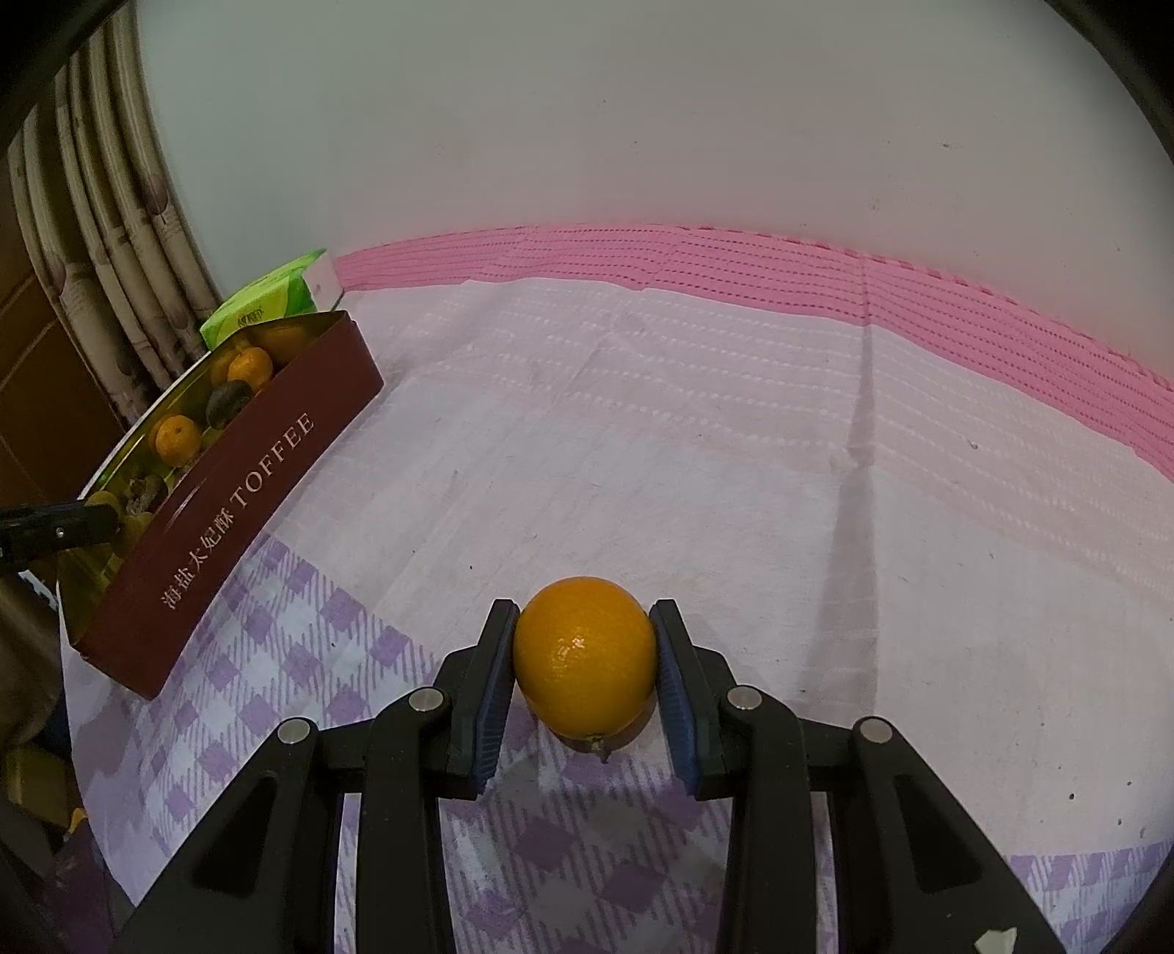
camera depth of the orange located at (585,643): 9.4 centimeters
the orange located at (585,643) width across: 3.4 centimeters
